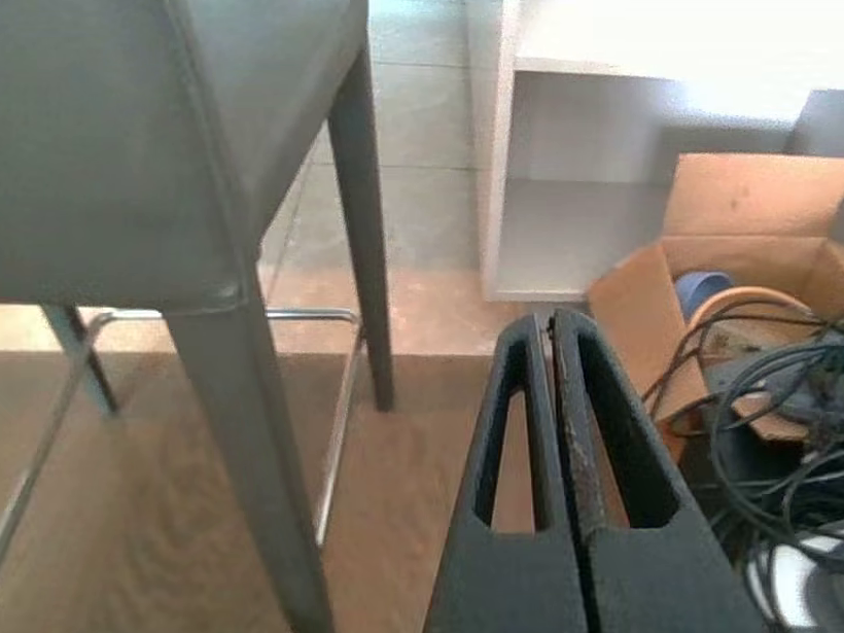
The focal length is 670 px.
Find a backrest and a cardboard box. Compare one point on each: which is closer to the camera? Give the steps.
Backrest: pixel (29, 182), depth ~ 25.5 cm
Cardboard box: pixel (751, 203), depth ~ 87.5 cm
Comparison: 25.5 < 87.5
Answer: backrest
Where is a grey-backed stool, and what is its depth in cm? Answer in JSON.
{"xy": [79, 118], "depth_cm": 23.8}
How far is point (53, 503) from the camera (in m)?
0.80
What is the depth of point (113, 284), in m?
0.29
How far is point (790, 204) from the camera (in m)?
0.88
